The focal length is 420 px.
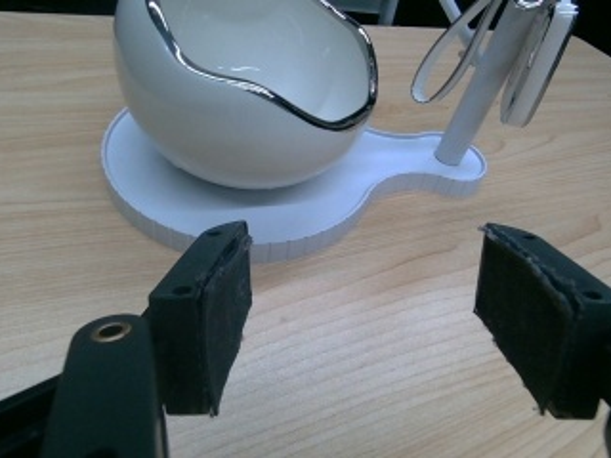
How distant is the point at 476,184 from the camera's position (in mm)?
289

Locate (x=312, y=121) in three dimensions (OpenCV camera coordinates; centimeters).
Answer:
(0.3, -4.9, 18.8)

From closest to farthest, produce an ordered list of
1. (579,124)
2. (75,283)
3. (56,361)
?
1. (56,361)
2. (75,283)
3. (579,124)

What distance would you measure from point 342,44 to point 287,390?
196mm

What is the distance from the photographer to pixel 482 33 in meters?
0.222

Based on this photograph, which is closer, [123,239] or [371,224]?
[123,239]

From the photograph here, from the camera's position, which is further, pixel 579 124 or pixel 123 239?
pixel 579 124

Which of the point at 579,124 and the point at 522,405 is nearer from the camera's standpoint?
the point at 522,405

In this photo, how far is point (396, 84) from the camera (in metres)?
0.394

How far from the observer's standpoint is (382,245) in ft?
0.812

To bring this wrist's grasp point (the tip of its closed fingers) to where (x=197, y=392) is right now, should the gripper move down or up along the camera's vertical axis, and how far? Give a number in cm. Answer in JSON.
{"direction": "down", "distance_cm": 2.1}

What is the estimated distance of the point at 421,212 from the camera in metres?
0.273

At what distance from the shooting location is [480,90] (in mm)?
254

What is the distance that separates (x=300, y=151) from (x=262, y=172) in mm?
22

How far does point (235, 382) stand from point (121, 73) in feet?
0.484

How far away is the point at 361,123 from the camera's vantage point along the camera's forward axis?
0.704 ft

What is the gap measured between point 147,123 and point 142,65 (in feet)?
0.090

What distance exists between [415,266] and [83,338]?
200 mm

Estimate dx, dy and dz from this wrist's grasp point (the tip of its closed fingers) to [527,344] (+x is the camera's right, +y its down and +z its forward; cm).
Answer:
(2.9, 1.5, -3.4)

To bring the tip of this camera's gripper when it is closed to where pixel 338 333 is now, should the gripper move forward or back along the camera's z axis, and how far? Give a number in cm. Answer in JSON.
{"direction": "forward", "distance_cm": 8.9}

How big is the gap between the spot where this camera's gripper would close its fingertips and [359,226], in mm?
144

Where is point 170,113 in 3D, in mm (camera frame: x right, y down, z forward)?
(-58, -50, 182)

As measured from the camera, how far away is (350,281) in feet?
0.738

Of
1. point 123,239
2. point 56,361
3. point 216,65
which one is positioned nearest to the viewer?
point 56,361

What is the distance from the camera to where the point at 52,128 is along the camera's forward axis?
0.892 feet

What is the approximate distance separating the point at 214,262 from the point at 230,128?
0.111 meters

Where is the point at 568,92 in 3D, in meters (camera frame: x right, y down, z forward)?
(0.299, -0.155, 0.455)
